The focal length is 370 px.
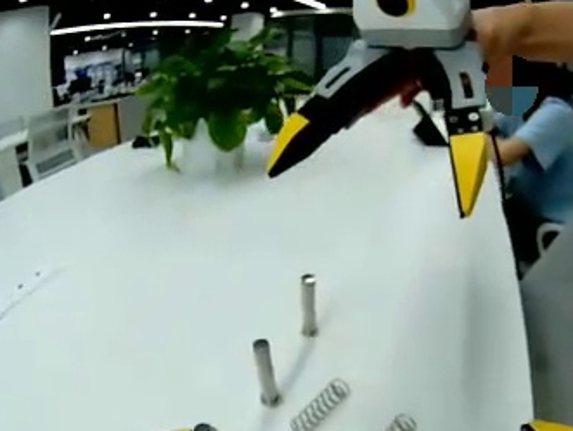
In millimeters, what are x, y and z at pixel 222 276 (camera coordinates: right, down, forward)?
(-75, 68, 415)

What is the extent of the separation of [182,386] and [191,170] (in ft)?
1.883

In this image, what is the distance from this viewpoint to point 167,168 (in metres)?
0.852

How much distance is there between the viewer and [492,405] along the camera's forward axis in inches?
8.61

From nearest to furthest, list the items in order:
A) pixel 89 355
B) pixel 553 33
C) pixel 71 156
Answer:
pixel 553 33 → pixel 89 355 → pixel 71 156

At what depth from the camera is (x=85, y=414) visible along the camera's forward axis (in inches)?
9.32

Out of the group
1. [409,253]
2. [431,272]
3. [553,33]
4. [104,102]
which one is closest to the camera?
[553,33]

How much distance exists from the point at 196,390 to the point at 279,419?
2.89 inches

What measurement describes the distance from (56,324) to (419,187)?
2.041 feet

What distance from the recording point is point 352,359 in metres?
0.285

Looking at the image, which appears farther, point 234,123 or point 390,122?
point 390,122

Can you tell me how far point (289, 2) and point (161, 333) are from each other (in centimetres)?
644.9

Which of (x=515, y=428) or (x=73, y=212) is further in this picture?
(x=73, y=212)

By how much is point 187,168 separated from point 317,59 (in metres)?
5.366

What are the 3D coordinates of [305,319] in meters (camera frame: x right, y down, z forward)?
(0.015, 0.089, 0.308)

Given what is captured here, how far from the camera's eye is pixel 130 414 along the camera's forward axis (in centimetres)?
24.0

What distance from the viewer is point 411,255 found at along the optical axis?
43.4cm

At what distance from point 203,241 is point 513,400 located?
1.357ft

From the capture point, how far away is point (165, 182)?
756mm

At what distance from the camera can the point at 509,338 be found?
0.281 meters

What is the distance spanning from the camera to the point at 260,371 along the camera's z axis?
0.232 m

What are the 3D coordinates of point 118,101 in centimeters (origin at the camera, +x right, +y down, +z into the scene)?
(-217.3, -148.2, 418.8)

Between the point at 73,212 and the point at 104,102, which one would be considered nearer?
the point at 73,212
